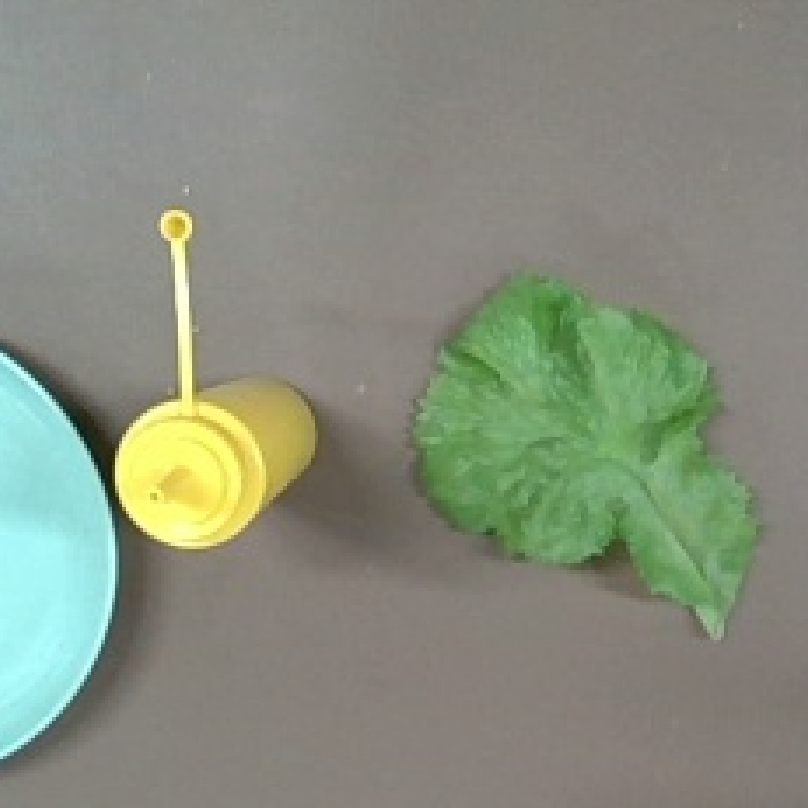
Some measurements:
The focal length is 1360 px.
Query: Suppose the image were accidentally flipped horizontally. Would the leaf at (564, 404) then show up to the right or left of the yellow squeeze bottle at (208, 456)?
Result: left
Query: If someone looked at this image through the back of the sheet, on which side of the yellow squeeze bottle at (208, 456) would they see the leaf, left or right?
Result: left
